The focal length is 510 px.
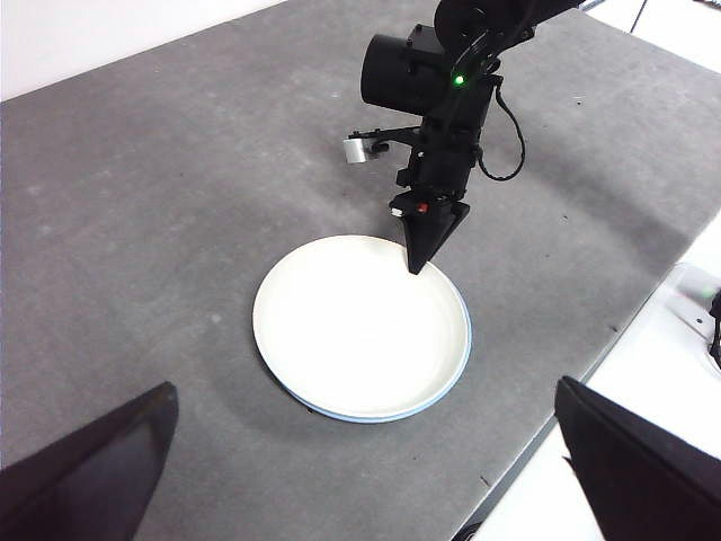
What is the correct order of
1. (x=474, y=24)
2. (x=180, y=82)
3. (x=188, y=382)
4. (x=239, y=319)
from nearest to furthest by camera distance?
(x=474, y=24) → (x=188, y=382) → (x=239, y=319) → (x=180, y=82)

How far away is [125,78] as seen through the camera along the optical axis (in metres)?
0.75

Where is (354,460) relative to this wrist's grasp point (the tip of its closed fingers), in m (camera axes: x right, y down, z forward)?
(-0.013, 0.128, 0.304)

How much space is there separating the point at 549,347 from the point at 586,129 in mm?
391

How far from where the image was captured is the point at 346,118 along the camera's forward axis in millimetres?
725

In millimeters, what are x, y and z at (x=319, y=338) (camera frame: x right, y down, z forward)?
(-47, 64, 484)

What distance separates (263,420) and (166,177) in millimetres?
342

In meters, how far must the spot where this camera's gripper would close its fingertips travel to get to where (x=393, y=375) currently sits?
0.35

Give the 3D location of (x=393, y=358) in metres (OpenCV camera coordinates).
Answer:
(0.023, 0.082, 0.475)

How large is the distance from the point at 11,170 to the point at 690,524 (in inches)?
29.00

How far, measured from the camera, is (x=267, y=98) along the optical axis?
742mm

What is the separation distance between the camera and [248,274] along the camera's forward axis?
54.1cm

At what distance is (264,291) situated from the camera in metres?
0.50

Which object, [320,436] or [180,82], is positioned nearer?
[320,436]

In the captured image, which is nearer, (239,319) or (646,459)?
(646,459)

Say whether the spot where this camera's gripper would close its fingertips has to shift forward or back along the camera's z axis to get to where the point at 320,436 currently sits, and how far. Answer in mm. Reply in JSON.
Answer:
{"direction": "forward", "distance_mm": 315}

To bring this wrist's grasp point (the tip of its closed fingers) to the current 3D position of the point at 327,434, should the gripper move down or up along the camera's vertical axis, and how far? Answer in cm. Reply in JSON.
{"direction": "down", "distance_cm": 11.1}

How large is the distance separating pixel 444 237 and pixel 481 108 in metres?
0.13

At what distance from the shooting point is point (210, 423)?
440mm

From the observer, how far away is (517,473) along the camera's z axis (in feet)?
1.42

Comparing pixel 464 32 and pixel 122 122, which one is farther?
pixel 122 122

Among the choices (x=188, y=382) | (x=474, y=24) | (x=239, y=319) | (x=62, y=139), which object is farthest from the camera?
(x=62, y=139)

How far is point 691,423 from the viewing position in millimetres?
468

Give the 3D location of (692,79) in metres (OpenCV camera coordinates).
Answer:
(0.535, -0.318, 0.850)

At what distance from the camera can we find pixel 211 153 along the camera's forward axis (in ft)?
2.16

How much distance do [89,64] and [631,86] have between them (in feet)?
2.74

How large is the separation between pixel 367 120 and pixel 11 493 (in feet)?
2.29
